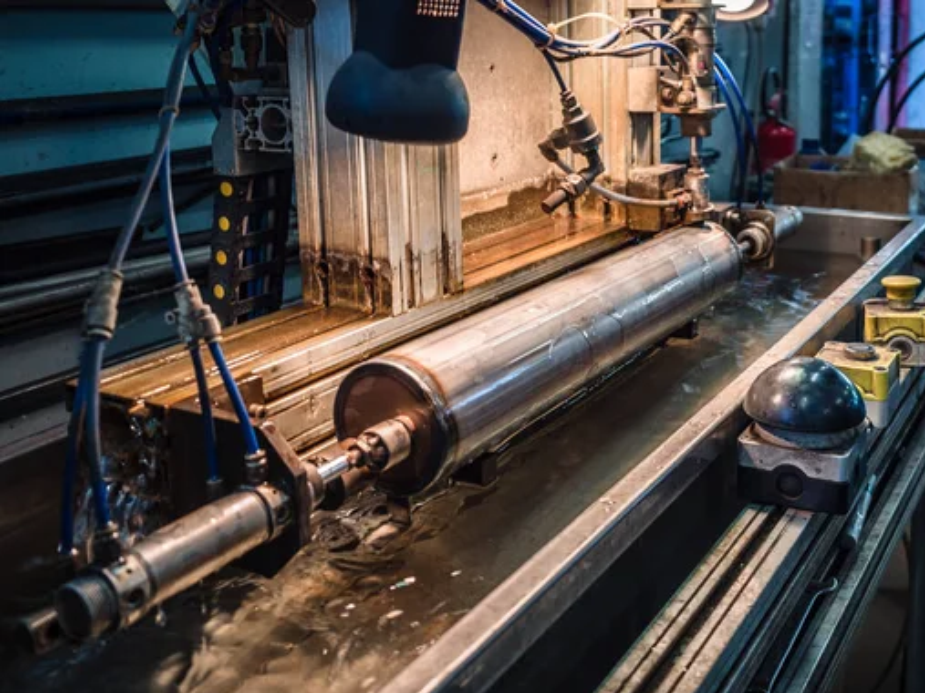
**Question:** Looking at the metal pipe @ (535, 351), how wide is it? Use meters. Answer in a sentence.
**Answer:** The real width of the metal pipe @ (535, 351) is roughly 0.13 m.

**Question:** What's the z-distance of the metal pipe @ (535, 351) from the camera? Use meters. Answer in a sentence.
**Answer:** The distance from the camera to the metal pipe @ (535, 351) comes out to 1.91 m.

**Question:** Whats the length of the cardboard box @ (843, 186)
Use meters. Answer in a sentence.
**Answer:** The true length of the cardboard box @ (843, 186), not its pixel size, is 0.28 m.

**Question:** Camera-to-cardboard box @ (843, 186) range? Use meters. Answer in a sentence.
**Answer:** The cardboard box @ (843, 186) has a depth from the camera of 3.42 m.

